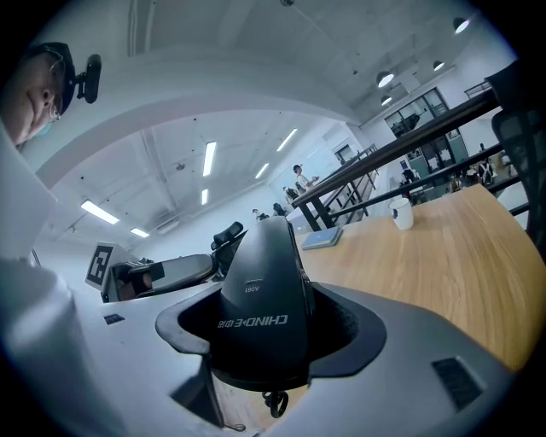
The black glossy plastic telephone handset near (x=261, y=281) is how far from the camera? 9.4 cm
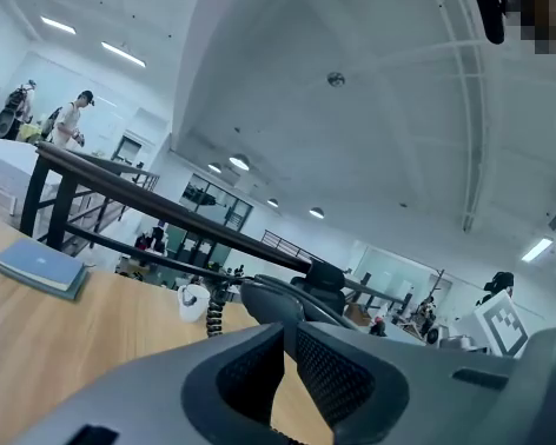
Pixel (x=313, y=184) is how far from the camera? 543.2 cm
